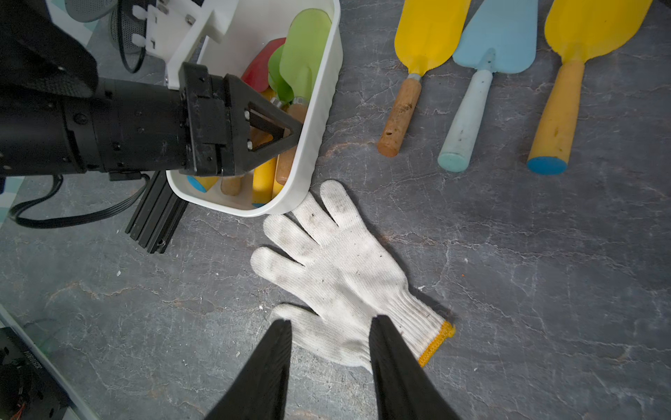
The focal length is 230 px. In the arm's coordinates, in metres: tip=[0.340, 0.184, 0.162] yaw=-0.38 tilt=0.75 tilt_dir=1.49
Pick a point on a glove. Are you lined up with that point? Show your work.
Glove: at (343, 274)
Where the gripper would land, going straight down: (370, 296)
Offset right in the image ≈ -0.028 m
Offset up in the image ≈ 0.018 m
Image right, in the arm's axes = (cos(yaw), sin(yaw)) = (cos(-0.38), sin(-0.38)) = (0.929, -0.371)
Image up, in the arm's axes = (-sin(yaw), cos(yaw)) = (0.371, 0.929)
Move = offset right * image right + offset up * image up = -0.028 * (0.929, -0.371) + 0.018 * (0.371, 0.929) = (-0.019, 0.027) m
New position = tip + move = (0.340, 0.184) + (-0.019, 0.027) = (0.321, 0.211) m
Length of the move = sqrt((-0.019)^2 + 0.027^2) = 0.033 m
Lined up (within 0.02 m)? 0.033 >= 0.02, so no
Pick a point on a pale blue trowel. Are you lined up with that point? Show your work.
Pale blue trowel: at (497, 44)
Where the gripper would land, going straight down: (370, 296)
Offset right in the image ≈ 0.139 m
Offset up in the image ≈ 0.233 m
Image right, in the arm's axes = (cos(yaw), sin(yaw)) = (cos(-0.38), sin(-0.38)) = (0.929, -0.371)
Image up, in the arm's axes = (-sin(yaw), cos(yaw)) = (0.371, 0.929)
Move = offset right * image right + offset up * image up = 0.139 * (0.929, -0.371) + 0.233 * (0.371, 0.929) = (0.216, 0.165) m
New position = tip + move = (0.340, 0.184) + (0.216, 0.165) = (0.556, 0.349) m
Length of the move = sqrt(0.216^2 + 0.165^2) = 0.272 m
Lined up (within 0.02 m)? 0.272 >= 0.02, so no
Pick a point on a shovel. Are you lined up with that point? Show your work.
Shovel: at (588, 28)
Where the gripper would land, going straight down: (370, 296)
Offset right in the image ≈ 0.212 m
Offset up in the image ≈ 0.228 m
Image right, in the arm's axes = (cos(yaw), sin(yaw)) = (cos(-0.38), sin(-0.38)) = (0.929, -0.371)
Image up, in the arm's axes = (-sin(yaw), cos(yaw)) = (0.371, 0.929)
Move = offset right * image right + offset up * image up = 0.212 * (0.929, -0.371) + 0.228 * (0.371, 0.929) = (0.282, 0.133) m
New position = tip + move = (0.340, 0.184) + (0.282, 0.133) = (0.622, 0.317) m
Length of the move = sqrt(0.282^2 + 0.133^2) = 0.312 m
Lined up (within 0.02 m)? 0.312 >= 0.02, so no
